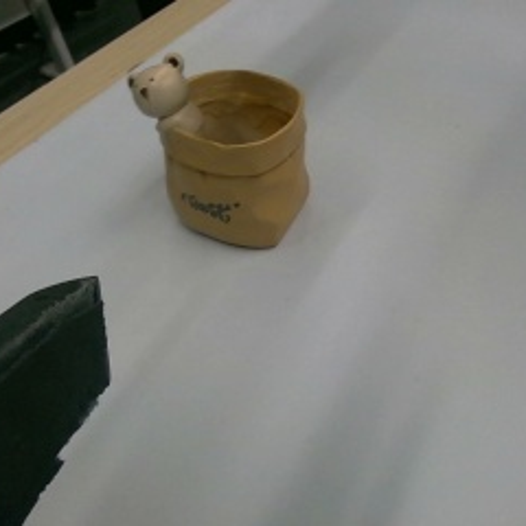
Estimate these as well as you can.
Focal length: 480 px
Teleop here, how wide is the cup so I can set the jaws?
A) 11.8 cm
B) 7.3 cm
-> B) 7.3 cm
distance camera the cup
A) 23.2 cm
B) 74.8 cm
C) 12.9 cm
D) 41.6 cm
-> A) 23.2 cm
